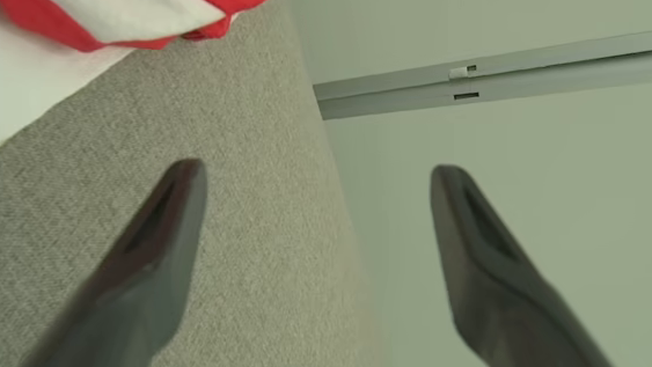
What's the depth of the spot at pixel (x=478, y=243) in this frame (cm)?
9 cm

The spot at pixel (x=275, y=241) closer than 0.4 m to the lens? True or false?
True

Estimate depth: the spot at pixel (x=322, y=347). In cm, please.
36 cm

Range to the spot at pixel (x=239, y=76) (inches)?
10 in

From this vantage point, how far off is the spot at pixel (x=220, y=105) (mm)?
241 mm

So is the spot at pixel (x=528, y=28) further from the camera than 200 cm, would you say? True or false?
False

